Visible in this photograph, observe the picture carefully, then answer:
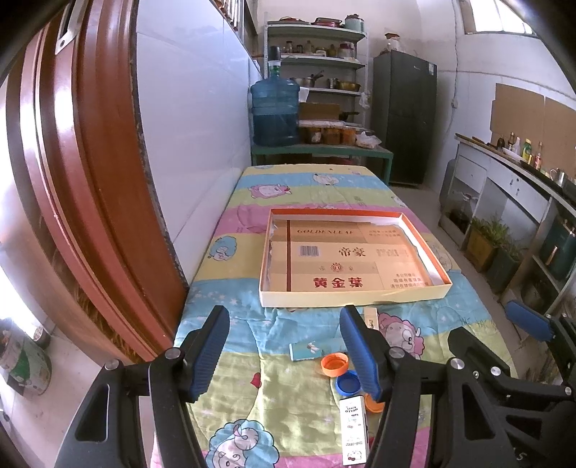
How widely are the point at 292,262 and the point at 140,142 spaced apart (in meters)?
0.287

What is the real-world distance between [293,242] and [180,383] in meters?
0.354

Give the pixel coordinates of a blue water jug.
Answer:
(275,112)

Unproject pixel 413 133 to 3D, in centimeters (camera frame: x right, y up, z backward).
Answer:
(130.1, 118.8, -173.5)

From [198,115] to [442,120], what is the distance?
8.041 feet

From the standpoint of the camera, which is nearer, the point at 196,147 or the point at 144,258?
the point at 144,258

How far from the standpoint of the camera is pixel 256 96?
0.934m

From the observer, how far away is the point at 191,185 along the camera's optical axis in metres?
0.353

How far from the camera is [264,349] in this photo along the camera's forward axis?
24.4cm

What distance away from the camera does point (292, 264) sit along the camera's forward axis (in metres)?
0.362

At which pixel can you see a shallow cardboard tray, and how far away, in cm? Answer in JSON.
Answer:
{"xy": [414, 295], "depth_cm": 28.2}

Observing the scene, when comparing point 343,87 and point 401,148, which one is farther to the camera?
point 401,148

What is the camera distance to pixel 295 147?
107.9cm

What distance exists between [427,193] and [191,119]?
94.50 inches

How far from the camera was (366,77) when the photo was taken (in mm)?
1590

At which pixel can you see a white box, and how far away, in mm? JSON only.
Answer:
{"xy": [355, 435], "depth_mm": 148}

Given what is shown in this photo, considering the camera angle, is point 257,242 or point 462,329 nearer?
point 462,329

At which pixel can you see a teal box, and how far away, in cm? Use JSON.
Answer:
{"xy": [311, 350], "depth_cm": 23.9}

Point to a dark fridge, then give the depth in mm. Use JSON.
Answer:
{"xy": [405, 118], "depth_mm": 1638}

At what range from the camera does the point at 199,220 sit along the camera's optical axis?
0.392 metres

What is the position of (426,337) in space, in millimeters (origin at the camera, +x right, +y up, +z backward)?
(192, -118, -241)

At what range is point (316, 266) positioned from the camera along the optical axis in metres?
0.357
